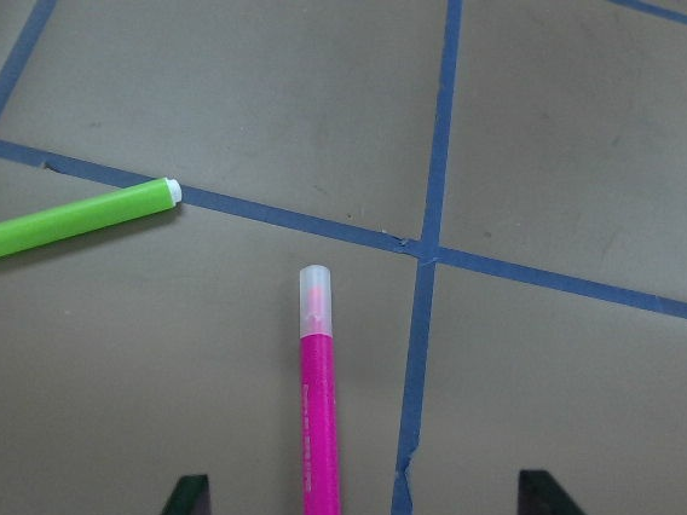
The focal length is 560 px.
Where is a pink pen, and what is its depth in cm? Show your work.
Position in the image: (318, 389)
Endpoints: (301, 416), (335, 415)
Size in the image = √((335 - 301)² + (416 - 415)²) = 34 px
Actual size ≈ 1.5 cm
Depth = focal length × actual size / size in the image = 560 × 1.5 / 34 = 24.7 cm
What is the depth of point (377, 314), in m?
0.288
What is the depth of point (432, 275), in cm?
30.1
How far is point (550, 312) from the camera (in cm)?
30.4
